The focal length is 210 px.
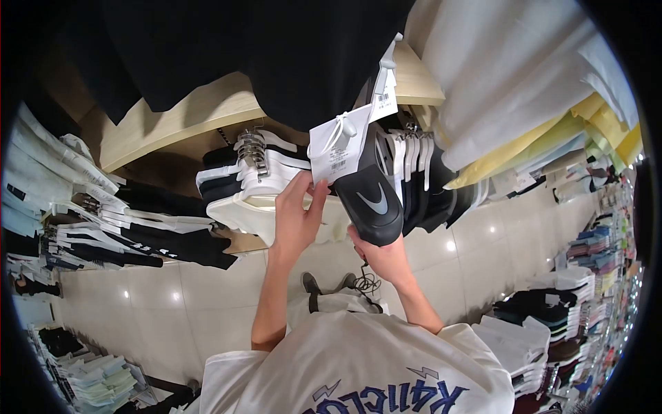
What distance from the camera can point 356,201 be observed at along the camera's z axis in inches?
10.01

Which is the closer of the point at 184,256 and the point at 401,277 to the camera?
the point at 401,277

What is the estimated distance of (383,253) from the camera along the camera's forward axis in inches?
11.25

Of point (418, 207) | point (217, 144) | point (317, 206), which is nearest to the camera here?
point (317, 206)

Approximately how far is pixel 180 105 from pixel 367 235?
1.242 ft

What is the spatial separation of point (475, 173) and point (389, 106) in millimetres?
188

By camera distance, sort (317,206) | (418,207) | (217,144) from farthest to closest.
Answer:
(217,144) > (418,207) > (317,206)

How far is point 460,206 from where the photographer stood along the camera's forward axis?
75.7 cm

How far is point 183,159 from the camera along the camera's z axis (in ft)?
4.66

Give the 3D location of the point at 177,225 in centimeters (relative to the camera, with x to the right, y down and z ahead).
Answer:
(-54.3, 4.6, 62.1)

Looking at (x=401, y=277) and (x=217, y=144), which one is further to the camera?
(x=217, y=144)

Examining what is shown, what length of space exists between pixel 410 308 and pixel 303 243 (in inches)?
9.00

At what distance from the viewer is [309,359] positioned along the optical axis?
10.33 inches

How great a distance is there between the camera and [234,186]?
0.51 meters

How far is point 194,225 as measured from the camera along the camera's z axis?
28.55 inches

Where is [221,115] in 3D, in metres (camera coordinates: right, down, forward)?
(-0.165, -0.152, 0.274)

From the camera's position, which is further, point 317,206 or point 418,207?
point 418,207

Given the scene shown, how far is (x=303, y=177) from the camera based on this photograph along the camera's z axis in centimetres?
27.8

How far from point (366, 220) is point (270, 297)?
21.7 centimetres

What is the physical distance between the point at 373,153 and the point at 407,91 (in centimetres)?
47.7

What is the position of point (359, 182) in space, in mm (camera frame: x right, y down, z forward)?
(40, -38, 260)

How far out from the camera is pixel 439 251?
165.0cm

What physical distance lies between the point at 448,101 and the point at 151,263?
1776 mm
